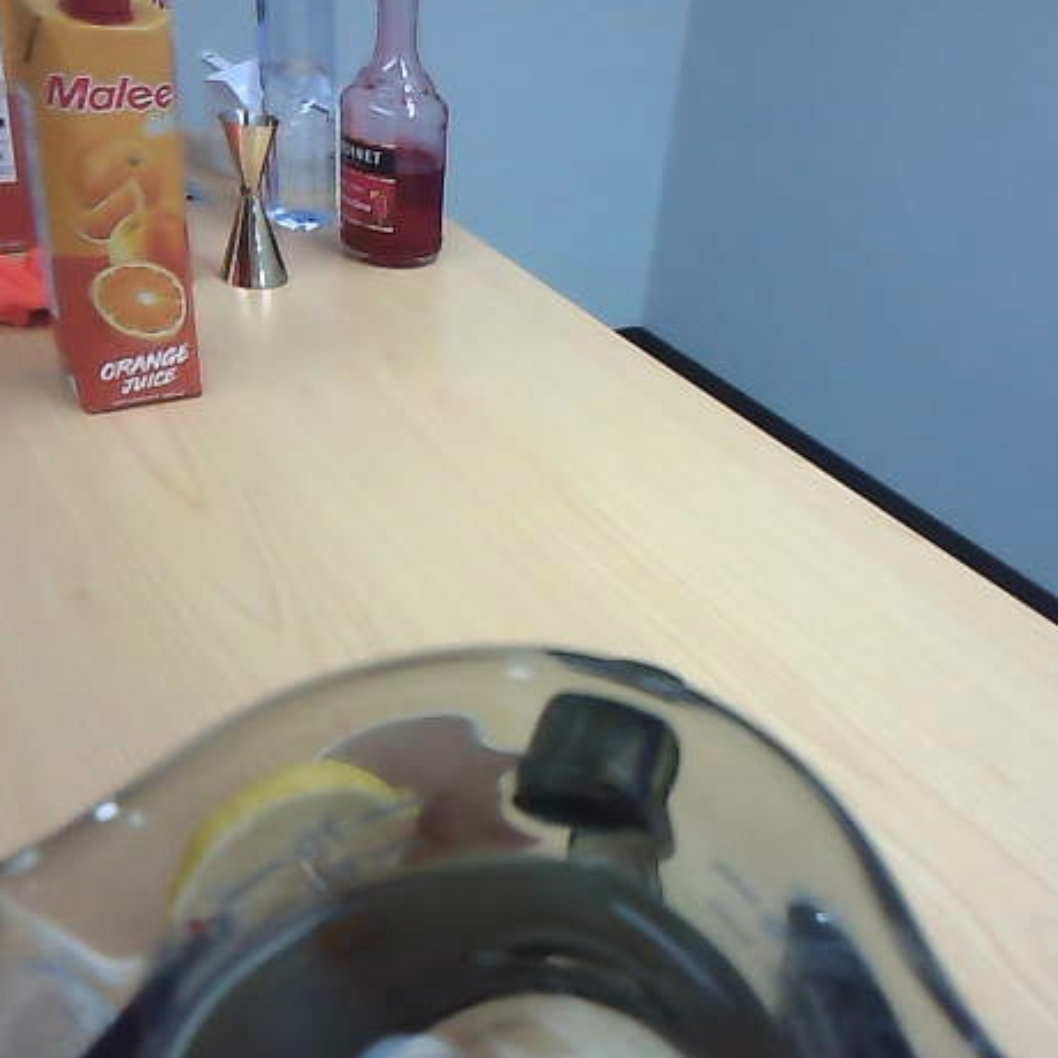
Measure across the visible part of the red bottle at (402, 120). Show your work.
Physical size ≈ 8.5 cm
Endpoints: (340, 119), (446, 121)
Apparent size = √((446 − 340)² + (121 − 119)²) = 106 px
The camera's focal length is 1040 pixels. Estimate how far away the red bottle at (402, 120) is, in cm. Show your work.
Distance = focal length × physical size / apparent size = 1040 × 8.5 / 106 = 83.4 cm
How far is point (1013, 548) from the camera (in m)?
1.81
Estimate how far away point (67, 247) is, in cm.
58.1
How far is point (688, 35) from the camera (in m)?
2.20
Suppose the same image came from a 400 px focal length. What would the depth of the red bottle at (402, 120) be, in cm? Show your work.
Distance = focal length × physical size / apparent size = 400 × 8.5 / 106 = 32.1 cm
